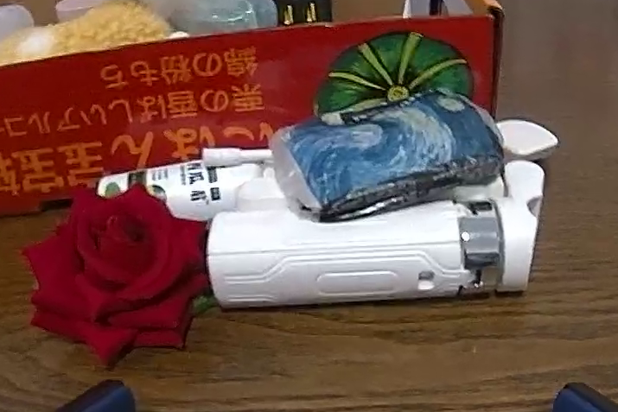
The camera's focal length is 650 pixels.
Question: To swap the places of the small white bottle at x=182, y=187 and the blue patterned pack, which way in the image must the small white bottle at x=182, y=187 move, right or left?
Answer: right

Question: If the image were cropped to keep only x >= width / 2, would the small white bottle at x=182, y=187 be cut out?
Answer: yes

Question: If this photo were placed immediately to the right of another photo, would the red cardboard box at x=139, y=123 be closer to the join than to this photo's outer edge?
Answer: yes

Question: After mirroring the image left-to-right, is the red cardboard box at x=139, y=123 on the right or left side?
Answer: right

